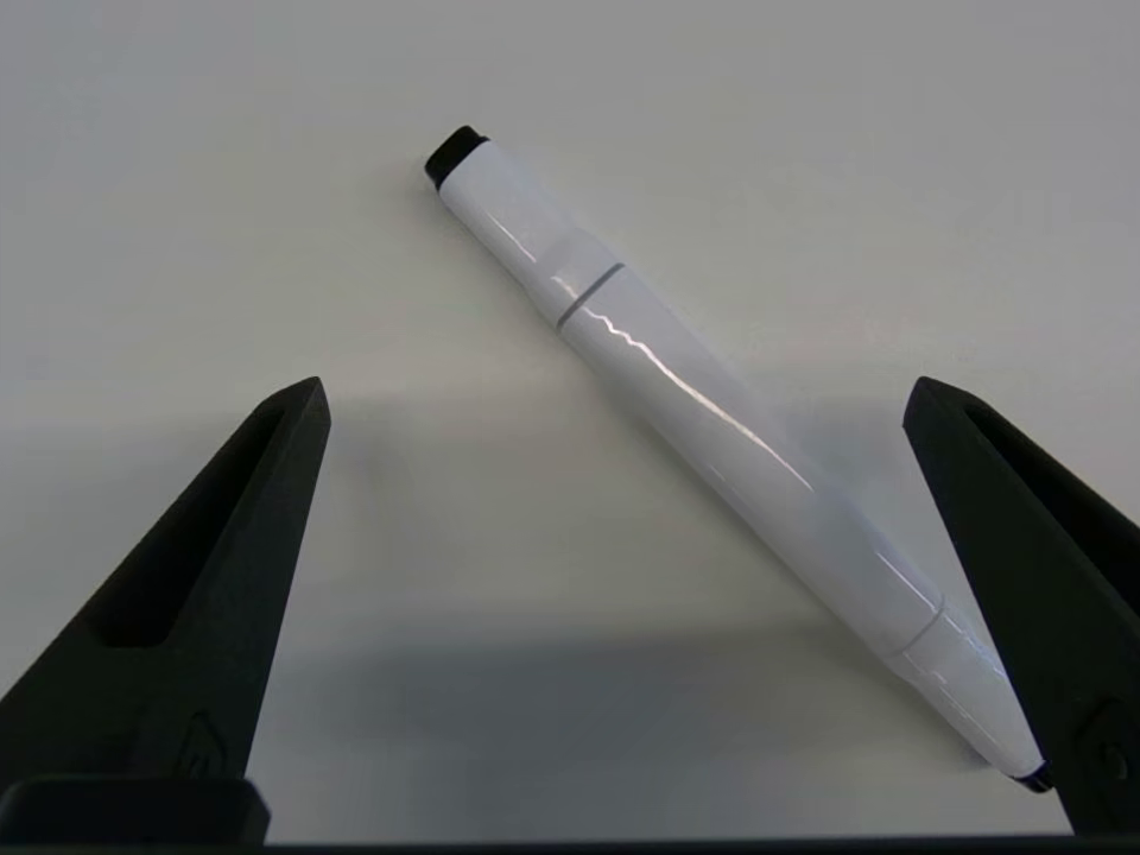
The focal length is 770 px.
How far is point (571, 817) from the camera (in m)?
0.15
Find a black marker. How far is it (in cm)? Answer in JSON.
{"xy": [700, 417], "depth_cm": 13.5}
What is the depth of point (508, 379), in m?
0.15
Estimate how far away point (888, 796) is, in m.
0.15
